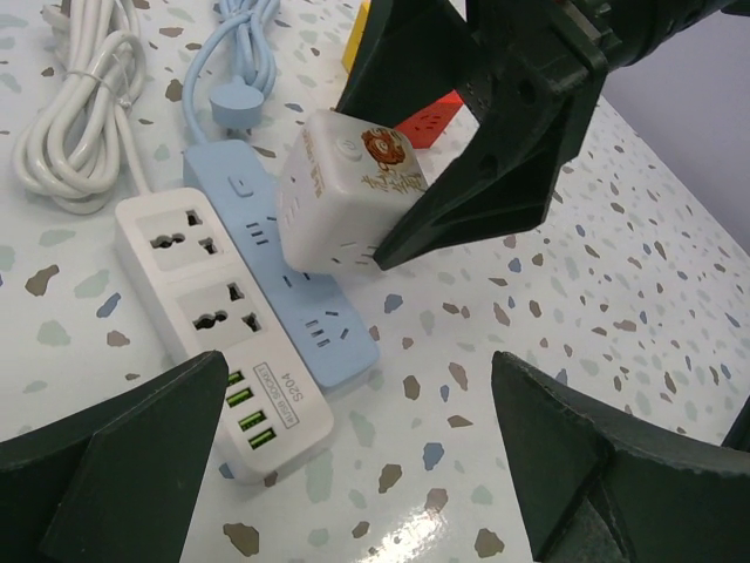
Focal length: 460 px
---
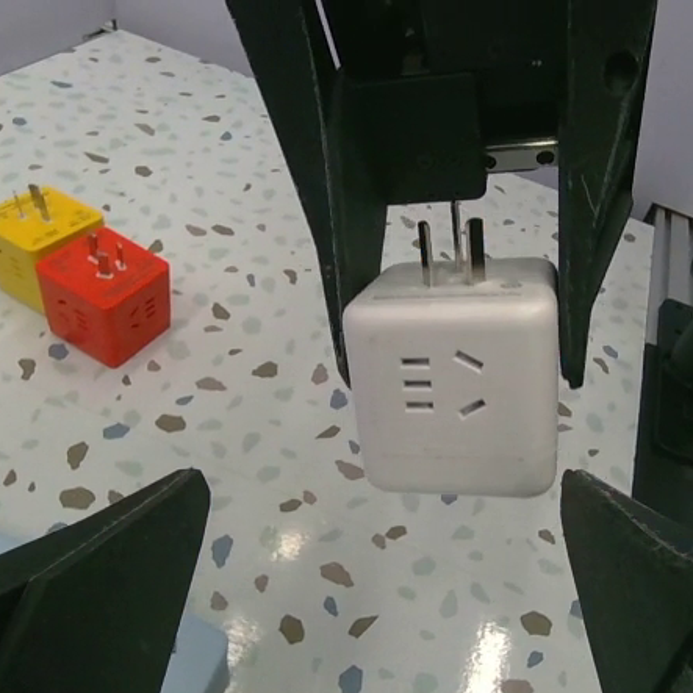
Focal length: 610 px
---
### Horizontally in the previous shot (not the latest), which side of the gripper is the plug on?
left

